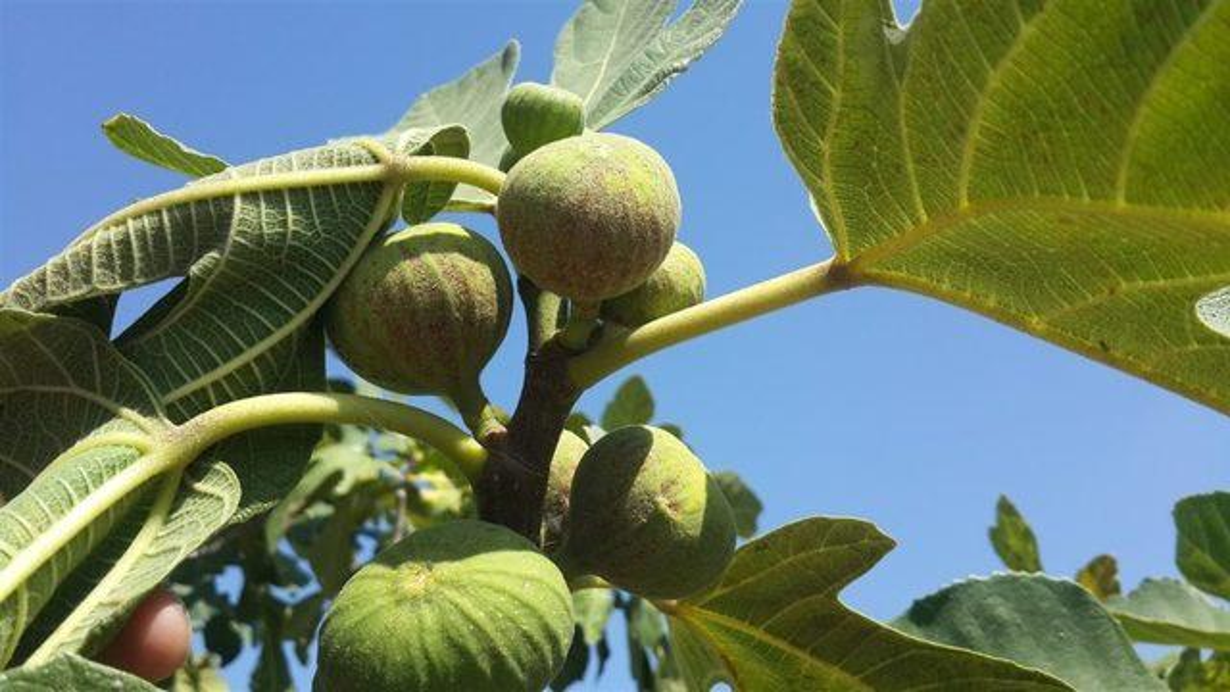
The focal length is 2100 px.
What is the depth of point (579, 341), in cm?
45.8
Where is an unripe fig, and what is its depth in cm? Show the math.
Pixel: (589, 216)
Opposite edges: (500, 235), (677, 197)
Size in pixels = √((677 − 500)² + (235 − 197)²) = 181 px
True size ≈ 3.8 cm
Distance = focal length × true size ÷ size in pixels = 2100 × 3.8 ÷ 181 = 44.1 cm
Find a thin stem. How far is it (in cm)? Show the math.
Pixel: (335, 412)
Opposite edges: (185, 423), (485, 450)
Size in pixels = √((485 − 185)² + (450 − 423)²) = 301 px
True size ≈ 6.4 cm
Distance = focal length × true size ÷ size in pixels = 2100 × 6.4 ÷ 301 = 44.7 cm
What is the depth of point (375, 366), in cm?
45.6
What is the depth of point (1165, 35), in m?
0.403
